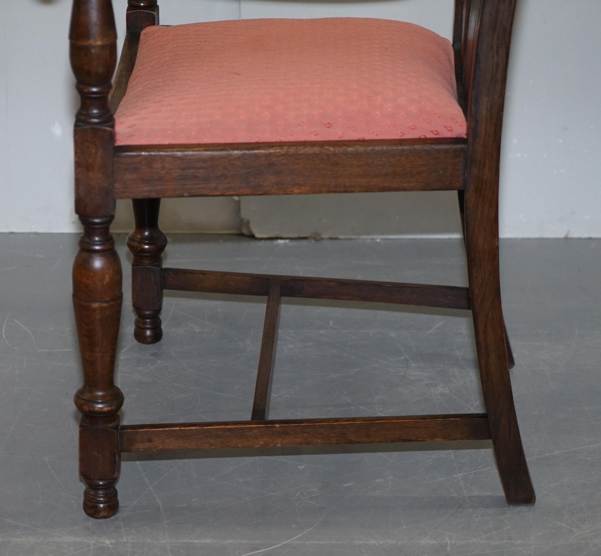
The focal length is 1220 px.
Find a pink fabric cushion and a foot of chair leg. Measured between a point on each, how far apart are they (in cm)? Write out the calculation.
Pink fabric cushion: pixel (291, 82), depth ~ 141.0 cm
Foot of chair leg: pixel (100, 499), depth ~ 150.6 cm
Offset across the image ~ 55.1 cm
Depth offset = 150.6 - 141.0 = 9.6 cm
Distance = sqrt(offset across the image**2 + depth offset**2) = sqrt(55.1**2 + 9.6**2) = 55.9 cm
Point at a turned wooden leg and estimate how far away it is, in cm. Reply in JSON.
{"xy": [99, 363], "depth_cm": 143.7}
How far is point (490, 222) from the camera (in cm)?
143.9
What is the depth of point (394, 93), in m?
1.395
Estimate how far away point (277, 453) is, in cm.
165.3
